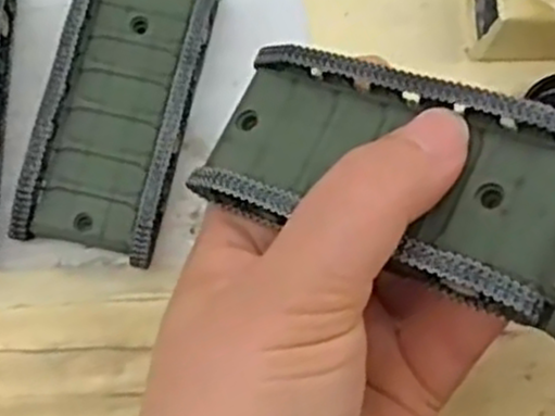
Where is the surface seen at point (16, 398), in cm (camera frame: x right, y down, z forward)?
(-7.5, 5.5, 24.2)

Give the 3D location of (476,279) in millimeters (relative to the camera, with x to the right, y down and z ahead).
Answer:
(40, 14, 170)

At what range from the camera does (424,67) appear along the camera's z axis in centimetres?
28.0

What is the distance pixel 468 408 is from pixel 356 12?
0.134 meters

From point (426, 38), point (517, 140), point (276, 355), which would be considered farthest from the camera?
point (426, 38)

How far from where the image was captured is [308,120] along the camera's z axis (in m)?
0.208

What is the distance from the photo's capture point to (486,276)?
170mm

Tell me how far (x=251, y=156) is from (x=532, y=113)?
0.224 feet

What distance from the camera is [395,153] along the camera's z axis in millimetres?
175

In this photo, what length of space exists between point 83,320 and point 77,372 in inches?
0.60

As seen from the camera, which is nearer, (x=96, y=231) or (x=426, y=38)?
(x=96, y=231)

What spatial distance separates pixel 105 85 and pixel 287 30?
6.4 cm

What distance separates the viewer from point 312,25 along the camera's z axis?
0.280m

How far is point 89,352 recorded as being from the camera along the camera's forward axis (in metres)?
0.248

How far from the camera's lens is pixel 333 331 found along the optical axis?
0.167 meters

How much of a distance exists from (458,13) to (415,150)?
4.92 inches

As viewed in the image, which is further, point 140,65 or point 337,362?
point 140,65

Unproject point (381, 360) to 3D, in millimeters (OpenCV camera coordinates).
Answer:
(25, 37, 204)

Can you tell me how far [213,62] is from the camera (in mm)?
275

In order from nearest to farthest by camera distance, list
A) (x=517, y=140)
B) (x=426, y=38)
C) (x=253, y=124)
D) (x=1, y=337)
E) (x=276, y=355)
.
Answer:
(x=276, y=355) < (x=517, y=140) < (x=253, y=124) < (x=1, y=337) < (x=426, y=38)

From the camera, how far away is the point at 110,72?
26.1 cm

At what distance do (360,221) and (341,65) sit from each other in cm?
5.0
